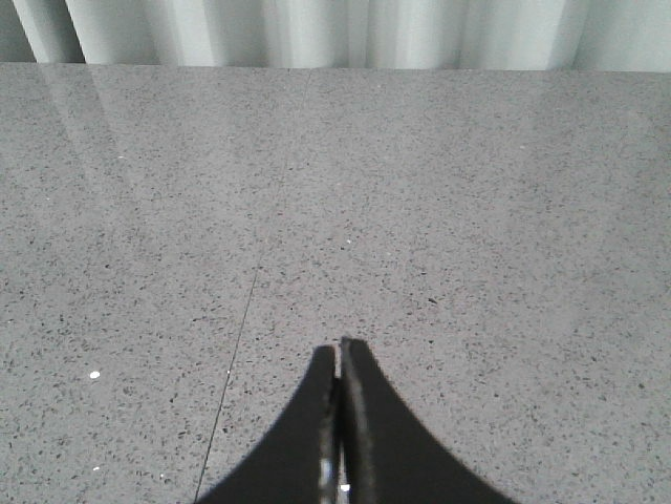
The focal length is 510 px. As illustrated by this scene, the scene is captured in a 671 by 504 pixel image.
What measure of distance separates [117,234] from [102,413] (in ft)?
0.506

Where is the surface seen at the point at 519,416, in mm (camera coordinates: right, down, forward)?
(102, 96, 283)

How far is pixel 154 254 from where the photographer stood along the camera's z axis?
0.382m

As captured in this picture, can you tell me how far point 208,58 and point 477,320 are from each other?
0.458m

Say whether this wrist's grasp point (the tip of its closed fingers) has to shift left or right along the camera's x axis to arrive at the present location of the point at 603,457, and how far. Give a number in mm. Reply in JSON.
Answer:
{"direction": "right", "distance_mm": 136}

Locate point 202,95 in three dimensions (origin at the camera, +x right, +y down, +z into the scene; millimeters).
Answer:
(-142, -159, 571)

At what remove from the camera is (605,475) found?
260 millimetres

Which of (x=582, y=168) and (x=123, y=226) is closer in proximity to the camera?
(x=123, y=226)

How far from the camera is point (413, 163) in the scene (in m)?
0.466

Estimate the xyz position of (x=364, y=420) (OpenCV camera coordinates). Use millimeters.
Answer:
(5, 28, 81)

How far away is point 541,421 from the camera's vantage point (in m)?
0.281

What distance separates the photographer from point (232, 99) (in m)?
0.562

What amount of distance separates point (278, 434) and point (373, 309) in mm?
266

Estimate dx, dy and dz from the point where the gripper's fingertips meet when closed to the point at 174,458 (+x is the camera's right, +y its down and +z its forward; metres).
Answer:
(-0.085, 0.081, 0.153)

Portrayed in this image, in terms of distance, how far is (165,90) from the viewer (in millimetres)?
579

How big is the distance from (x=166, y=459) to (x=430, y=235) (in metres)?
0.234

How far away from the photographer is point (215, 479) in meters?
0.261

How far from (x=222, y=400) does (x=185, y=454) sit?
0.111ft

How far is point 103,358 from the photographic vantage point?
1.035 ft

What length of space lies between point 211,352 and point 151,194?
0.585 ft

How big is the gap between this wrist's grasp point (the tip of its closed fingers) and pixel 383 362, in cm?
19.9

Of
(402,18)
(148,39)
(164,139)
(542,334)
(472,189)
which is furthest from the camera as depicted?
(148,39)

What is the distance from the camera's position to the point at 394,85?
582 mm

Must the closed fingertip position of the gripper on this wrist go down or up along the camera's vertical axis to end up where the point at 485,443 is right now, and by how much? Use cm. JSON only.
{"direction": "down", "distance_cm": 7.5}

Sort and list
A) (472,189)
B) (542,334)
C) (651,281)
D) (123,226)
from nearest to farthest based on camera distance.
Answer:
1. (542,334)
2. (651,281)
3. (123,226)
4. (472,189)
